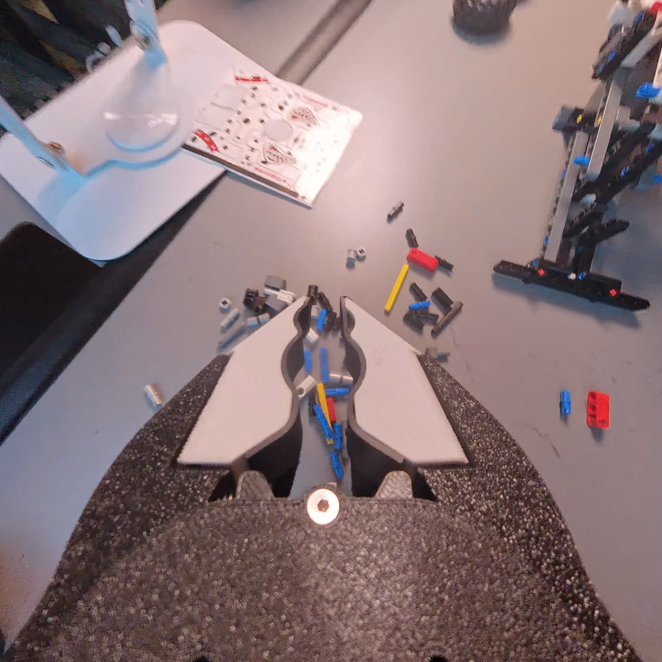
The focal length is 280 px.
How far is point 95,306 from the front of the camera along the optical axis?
208 millimetres

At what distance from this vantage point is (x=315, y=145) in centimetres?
23.9

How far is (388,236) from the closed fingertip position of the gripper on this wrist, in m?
0.10

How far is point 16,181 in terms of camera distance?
23.1 cm

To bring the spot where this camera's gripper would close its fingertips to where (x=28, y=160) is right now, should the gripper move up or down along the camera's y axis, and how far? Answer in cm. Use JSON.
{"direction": "up", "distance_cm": 13.0}

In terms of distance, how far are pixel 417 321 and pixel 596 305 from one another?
13.4 cm

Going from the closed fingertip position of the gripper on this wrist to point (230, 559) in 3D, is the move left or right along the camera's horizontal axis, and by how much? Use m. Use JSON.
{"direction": "left", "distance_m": 0.016}

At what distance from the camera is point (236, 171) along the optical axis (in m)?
0.23

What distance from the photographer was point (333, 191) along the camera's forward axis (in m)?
0.23

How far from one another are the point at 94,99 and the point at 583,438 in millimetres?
472

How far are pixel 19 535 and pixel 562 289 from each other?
15.58 inches

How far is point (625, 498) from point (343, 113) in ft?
1.16

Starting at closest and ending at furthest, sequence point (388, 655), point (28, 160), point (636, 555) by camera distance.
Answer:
point (388, 655) → point (636, 555) → point (28, 160)

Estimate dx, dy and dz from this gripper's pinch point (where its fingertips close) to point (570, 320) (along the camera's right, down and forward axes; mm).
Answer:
(174, 7, 49)

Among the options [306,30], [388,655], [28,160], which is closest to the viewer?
[388,655]

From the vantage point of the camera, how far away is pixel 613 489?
0.18 m

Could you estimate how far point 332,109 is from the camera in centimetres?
24.8

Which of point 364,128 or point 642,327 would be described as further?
point 364,128

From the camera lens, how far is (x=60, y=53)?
122.0 centimetres

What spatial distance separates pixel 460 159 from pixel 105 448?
347 millimetres

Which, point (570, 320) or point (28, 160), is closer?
point (570, 320)

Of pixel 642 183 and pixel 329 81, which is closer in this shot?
pixel 642 183

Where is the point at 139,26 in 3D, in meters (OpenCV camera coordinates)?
(-0.162, -0.258, 0.235)

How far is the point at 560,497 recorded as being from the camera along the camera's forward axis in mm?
176

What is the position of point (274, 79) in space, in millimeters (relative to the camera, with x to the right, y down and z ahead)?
(-52, -231, 255)

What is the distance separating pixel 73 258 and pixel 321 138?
224mm

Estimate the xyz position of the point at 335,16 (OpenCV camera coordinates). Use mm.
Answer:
(5, -314, 277)
